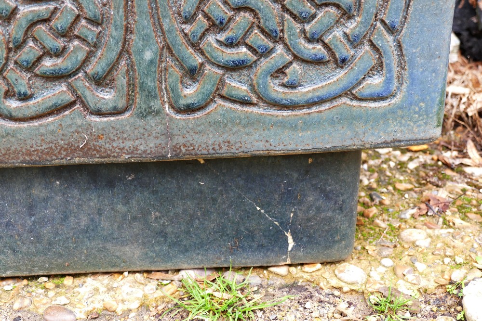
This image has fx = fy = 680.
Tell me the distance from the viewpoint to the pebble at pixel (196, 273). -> From where the picture was taken, the pebble at pixel (196, 273) is about 25.6 inches away.
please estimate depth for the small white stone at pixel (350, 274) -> Looking through the camera, the small white stone at pixel (350, 274) is about 25.3 inches away.
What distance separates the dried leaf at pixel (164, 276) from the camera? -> The dried leaf at pixel (164, 276) sits 25.5 inches from the camera.
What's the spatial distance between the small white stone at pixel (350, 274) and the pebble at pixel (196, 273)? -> The vector from the small white stone at pixel (350, 274) to the pebble at pixel (196, 273) has a length of 5.7 inches.
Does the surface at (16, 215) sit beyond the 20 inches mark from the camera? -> Yep
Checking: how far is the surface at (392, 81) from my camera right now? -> The camera sees the surface at (392, 81) at a depth of 22.0 inches.
